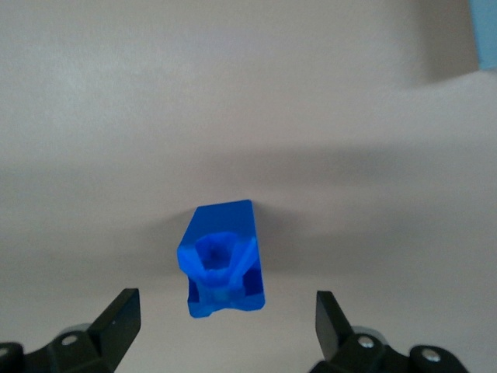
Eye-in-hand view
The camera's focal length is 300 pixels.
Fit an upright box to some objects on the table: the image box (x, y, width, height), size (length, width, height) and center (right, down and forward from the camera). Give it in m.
- blue plastic block: [177, 200, 88, 118]; [0.046, 0.044, 0.087]; [-0.016, 0.042, 0.201] m

